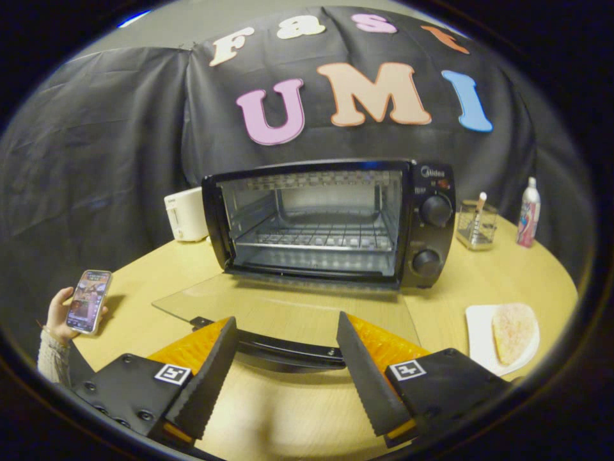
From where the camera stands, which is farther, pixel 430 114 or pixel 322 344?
pixel 430 114

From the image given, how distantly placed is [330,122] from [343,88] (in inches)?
6.47

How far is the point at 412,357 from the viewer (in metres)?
0.076

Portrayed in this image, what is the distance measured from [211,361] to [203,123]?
1.024 metres

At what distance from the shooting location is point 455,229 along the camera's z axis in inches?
18.18

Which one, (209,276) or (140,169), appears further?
(140,169)

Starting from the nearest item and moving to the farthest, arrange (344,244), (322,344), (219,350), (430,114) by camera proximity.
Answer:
(219,350) → (322,344) → (344,244) → (430,114)

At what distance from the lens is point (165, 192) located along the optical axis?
776 mm

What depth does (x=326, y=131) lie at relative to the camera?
65.1cm

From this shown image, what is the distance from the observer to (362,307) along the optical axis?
9.98 inches

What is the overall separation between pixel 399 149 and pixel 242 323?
70.4 cm

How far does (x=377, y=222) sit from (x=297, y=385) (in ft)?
1.206

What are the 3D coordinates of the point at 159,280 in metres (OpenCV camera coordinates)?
(-0.314, 0.120, 0.357)

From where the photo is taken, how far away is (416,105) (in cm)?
51.6

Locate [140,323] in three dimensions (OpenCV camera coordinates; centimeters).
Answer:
(-26.0, 16.7, 21.9)

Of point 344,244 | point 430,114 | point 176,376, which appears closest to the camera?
point 176,376

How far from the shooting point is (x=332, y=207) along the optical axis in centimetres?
47.2

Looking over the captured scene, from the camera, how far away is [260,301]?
0.279 metres

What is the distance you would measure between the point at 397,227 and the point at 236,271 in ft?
0.799

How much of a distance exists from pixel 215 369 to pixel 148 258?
0.573m

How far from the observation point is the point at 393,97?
52.4 centimetres

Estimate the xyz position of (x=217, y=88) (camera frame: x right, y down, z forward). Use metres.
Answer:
(-0.382, -0.754, 0.670)
